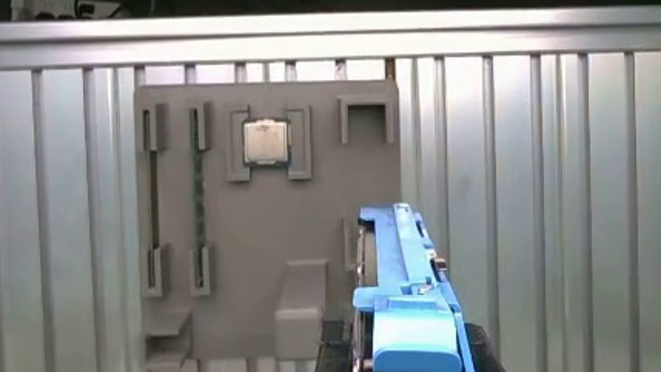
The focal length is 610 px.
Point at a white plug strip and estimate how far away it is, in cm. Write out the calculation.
Position in the image: (28, 6)
Endpoints: (11, 1), (111, 1)
Size in pixels = 111 - 11 = 100 px
Actual size ≈ 19.5 cm
Depth = focal length × actual size / size in pixels = 610 × 19.5 / 100 = 119.0 cm
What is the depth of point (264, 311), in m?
0.48
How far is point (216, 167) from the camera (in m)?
0.47
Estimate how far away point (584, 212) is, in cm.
50.6
